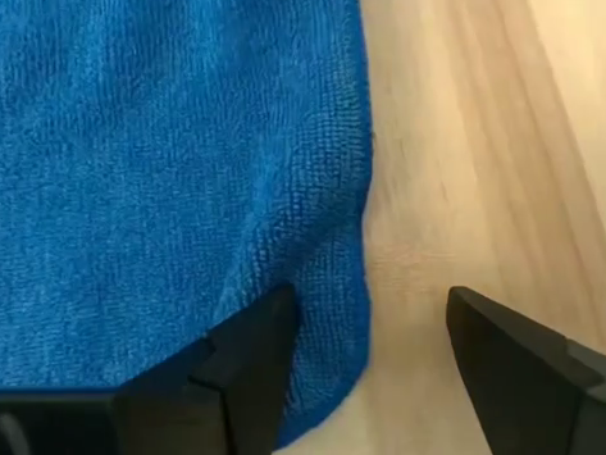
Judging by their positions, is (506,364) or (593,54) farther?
(593,54)

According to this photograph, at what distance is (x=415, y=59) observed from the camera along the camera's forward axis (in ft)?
0.344

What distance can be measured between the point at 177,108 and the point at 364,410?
3.52 inches

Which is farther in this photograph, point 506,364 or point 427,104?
point 427,104

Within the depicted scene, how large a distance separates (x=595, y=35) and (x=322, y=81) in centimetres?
7.3

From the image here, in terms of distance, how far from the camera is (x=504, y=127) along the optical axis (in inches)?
3.96

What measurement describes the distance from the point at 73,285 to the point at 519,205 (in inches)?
4.39

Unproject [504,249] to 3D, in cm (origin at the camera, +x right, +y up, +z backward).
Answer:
(4.9, -0.5, -9.7)

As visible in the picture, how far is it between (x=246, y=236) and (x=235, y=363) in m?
0.040

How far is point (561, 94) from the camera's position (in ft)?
0.330

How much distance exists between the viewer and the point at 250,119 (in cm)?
10.8

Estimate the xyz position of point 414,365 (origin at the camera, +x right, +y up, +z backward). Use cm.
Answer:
(2.7, -3.3, -9.8)

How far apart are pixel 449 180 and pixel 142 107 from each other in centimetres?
8.1

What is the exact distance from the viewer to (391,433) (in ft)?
0.318

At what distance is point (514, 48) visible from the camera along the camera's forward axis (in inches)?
4.04

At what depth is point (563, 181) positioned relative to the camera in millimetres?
98

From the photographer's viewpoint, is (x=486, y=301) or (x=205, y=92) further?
(x=205, y=92)

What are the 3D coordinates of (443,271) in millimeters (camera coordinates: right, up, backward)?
(35, -11, -99)

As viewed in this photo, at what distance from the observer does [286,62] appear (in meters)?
0.107

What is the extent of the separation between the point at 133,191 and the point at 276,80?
1.81 inches

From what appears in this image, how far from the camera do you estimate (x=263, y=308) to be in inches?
3.53
